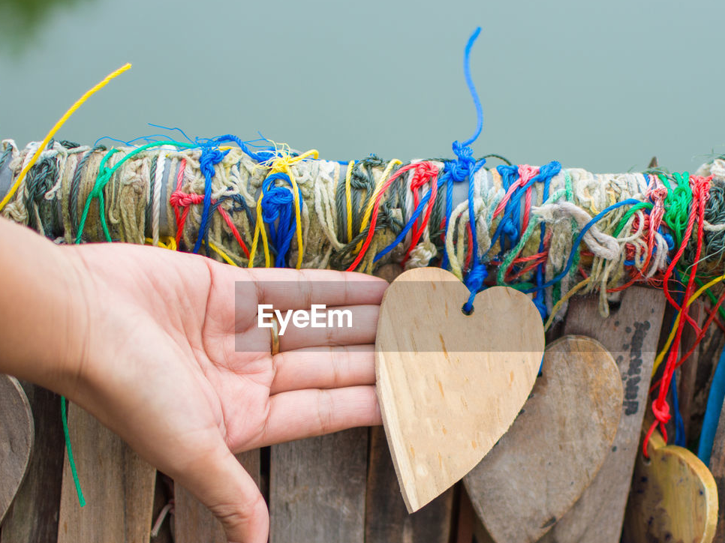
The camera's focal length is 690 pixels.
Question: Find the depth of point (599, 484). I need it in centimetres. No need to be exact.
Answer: about 37 centimetres

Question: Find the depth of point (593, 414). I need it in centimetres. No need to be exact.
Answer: about 35 centimetres

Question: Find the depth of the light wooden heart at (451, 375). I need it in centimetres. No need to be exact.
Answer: about 33 centimetres

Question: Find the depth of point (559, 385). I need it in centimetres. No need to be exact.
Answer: about 35 centimetres

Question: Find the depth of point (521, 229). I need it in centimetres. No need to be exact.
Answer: about 33 centimetres

